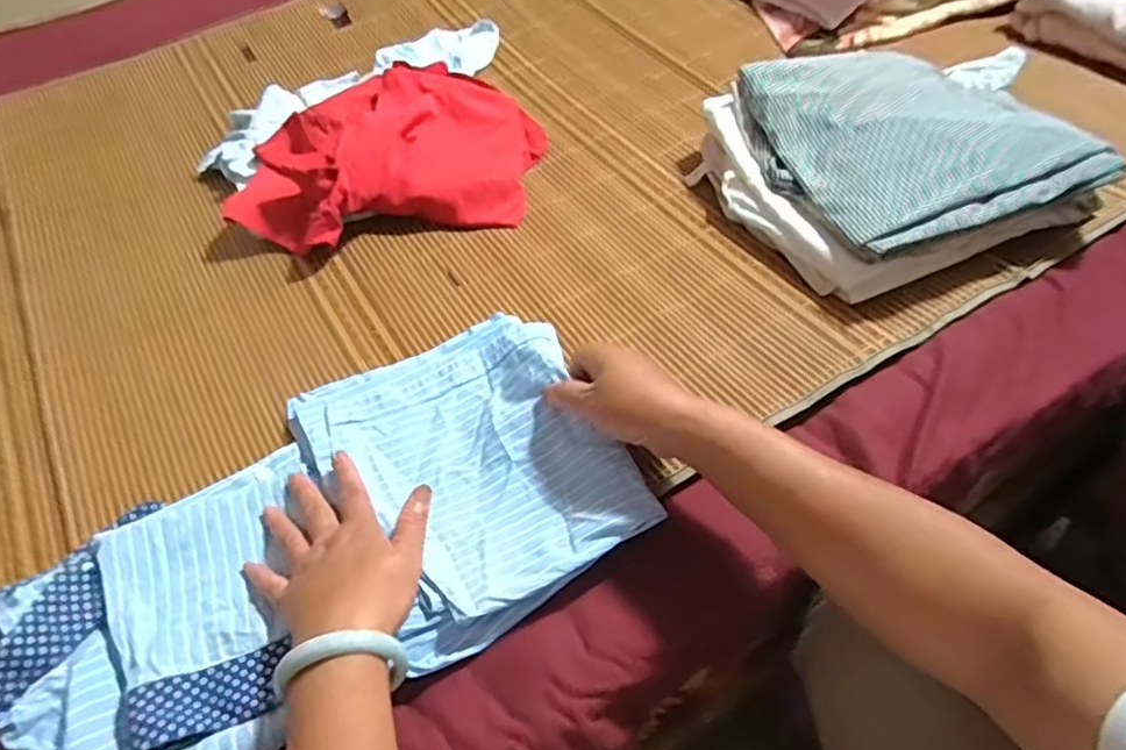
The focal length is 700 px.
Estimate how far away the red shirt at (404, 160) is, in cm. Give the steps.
Edge pixels: (227, 197), (544, 154)
Physical span ≈ 34.8 cm
Apparent span = √((544 − 227)² + (197 − 154)²) = 320 px
Depth = focal length × physical span / apparent span = 700 × 34.8 / 320 = 76.1 cm
